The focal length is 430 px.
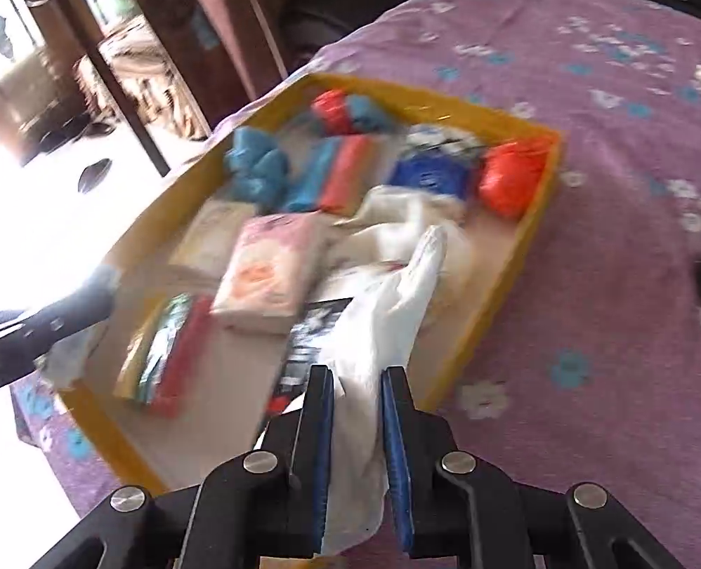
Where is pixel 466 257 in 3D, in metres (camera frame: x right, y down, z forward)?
(0.063, -0.015, 0.229)

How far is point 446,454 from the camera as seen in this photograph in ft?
0.264

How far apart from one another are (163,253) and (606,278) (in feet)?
1.007

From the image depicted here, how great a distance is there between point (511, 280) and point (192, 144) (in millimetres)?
1847

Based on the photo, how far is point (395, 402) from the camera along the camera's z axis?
10.0 cm

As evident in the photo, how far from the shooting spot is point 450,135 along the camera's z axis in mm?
290

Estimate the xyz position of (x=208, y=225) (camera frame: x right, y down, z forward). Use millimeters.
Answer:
(-100, -41, 291)

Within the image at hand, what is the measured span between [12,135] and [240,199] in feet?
9.694

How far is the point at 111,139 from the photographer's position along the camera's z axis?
6.630 ft

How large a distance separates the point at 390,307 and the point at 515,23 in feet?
1.606

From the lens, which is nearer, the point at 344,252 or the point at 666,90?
the point at 344,252

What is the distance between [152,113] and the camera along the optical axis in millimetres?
1845

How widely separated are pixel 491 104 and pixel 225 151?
0.227 m

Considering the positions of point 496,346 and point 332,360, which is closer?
point 332,360

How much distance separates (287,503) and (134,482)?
6.21 inches

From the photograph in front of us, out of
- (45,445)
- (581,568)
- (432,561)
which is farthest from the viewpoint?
(45,445)

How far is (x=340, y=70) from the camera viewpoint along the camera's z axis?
41.0 centimetres

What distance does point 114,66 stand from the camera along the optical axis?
1.461 m

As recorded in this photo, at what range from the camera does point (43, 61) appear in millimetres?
2055

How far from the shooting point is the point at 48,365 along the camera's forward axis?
0.174 meters

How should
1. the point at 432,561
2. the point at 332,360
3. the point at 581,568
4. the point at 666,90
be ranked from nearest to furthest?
the point at 581,568
the point at 332,360
the point at 432,561
the point at 666,90

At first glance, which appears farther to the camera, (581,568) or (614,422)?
(614,422)

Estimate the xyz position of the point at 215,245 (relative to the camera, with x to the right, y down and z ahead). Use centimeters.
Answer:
(-9.0, -2.5, 27.8)
